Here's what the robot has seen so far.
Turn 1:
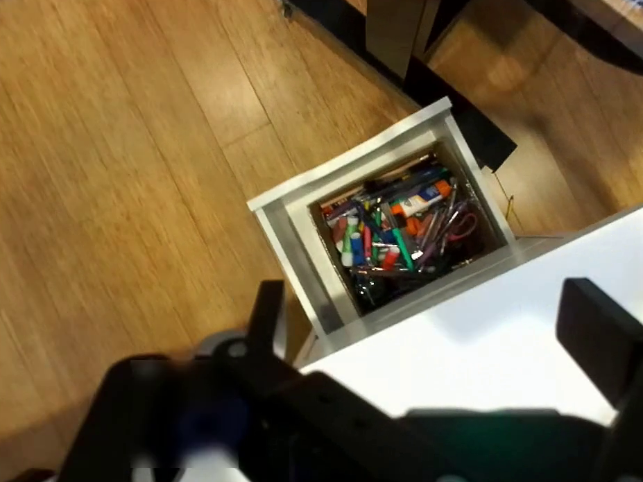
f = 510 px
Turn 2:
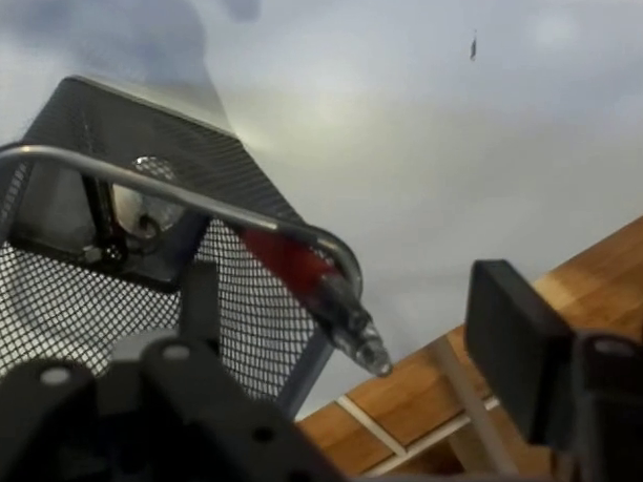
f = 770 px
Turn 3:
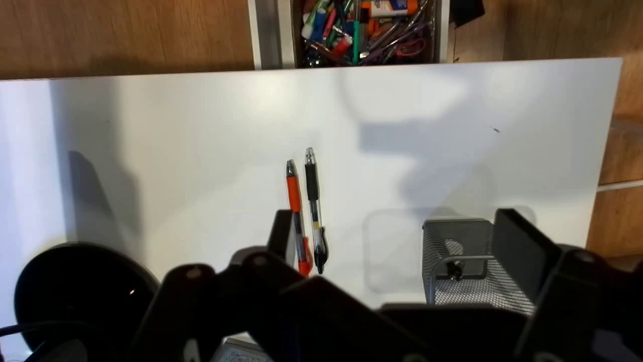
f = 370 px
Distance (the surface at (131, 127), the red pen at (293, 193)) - 19cm.
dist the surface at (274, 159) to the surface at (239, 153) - 4cm.
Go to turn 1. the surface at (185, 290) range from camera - 121cm.
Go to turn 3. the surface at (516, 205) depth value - 39cm.
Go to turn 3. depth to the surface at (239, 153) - 40cm.
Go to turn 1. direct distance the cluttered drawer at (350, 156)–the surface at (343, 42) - 46cm.
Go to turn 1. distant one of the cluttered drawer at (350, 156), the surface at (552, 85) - The surface at (552, 85).
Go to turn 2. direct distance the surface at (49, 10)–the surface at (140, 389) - 18cm.
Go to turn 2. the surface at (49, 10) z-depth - 25cm.
